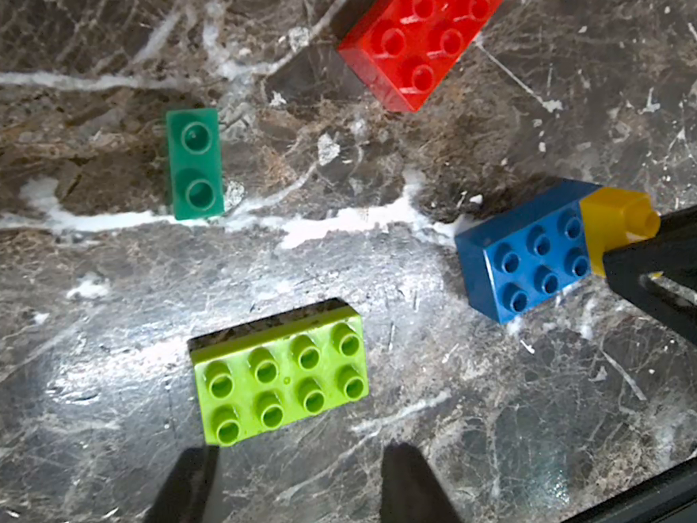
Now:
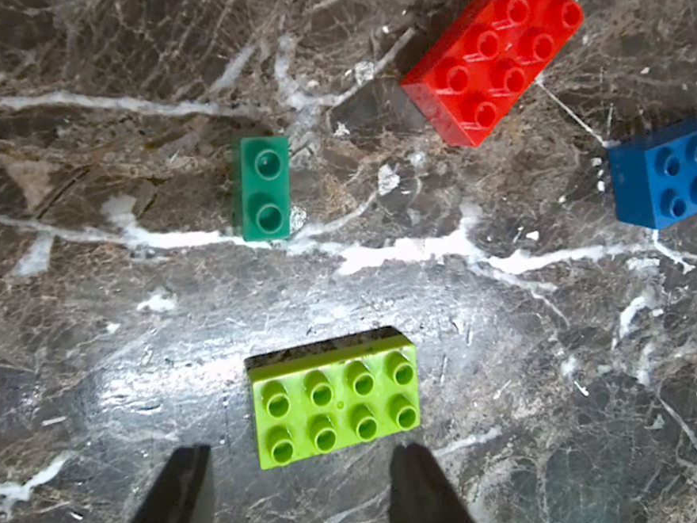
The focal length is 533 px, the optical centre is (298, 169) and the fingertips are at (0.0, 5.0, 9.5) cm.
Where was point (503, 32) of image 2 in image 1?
out of view
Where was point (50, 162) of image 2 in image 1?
out of view
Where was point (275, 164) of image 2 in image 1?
[204, 137]
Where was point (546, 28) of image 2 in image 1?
out of view
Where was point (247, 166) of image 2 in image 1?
[174, 141]
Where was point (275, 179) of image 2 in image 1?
[204, 153]
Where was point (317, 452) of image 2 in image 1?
[264, 428]
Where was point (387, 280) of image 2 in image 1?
[331, 252]
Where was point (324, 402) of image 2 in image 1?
[269, 379]
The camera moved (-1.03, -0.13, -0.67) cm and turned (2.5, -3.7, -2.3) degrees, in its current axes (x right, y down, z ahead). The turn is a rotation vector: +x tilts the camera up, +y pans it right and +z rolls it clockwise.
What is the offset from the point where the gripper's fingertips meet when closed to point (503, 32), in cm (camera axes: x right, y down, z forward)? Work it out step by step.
In image 1: out of view, so can't triangulate
Estimated depth ≈ 19.0 cm
Right of the camera ≈ 7.3 cm
Down from the camera ≈ -4.6 cm
From the fingertips = (right, down, depth) − fingertips = (7.3, -4.6, 19.0) − (0.0, 5.0, 9.5) = (7.3, -9.6, 9.5) cm
Between the fingers? no
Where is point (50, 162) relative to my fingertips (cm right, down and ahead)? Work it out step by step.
In image 1: out of view, so can't triangulate
Estimated depth ≈ 17.1 cm
Right of the camera = (x − centre x) × depth ÷ focal length = (50 − 298) × 17.1 ÷ 533 = -8.0 cm
Down from the camera = (y − centre y) × depth ÷ focal length = (162 − 169) × 17.1 ÷ 533 = -0.2 cm
From the fingertips = (right, down, depth) − fingertips = (-8.0, -0.2, 17.1) − (0.0, 5.0, 9.5) = (-8.0, -5.2, 7.6) cm
Between the fingers? no
